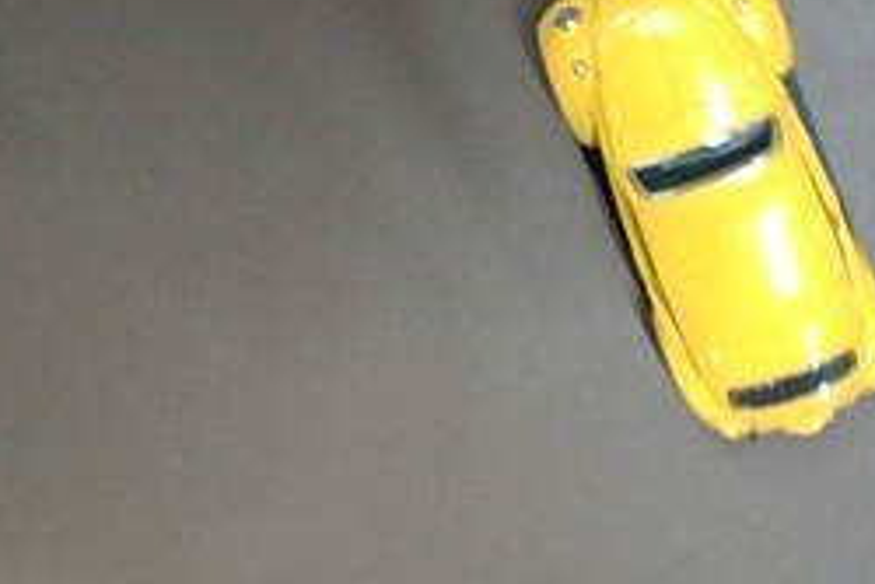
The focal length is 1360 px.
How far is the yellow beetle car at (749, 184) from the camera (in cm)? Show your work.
Real size ≈ 3.9 cm
Edges: (624, 237), (821, 155)
Apparent size = √((821 - 624)² + (237 - 155)²) = 213 px
Distance = focal length × real size / apparent size = 1360 × 3.9 / 213 = 24.9 cm
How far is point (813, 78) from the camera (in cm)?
27.5
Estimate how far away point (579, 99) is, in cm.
25.0
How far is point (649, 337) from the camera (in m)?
0.291
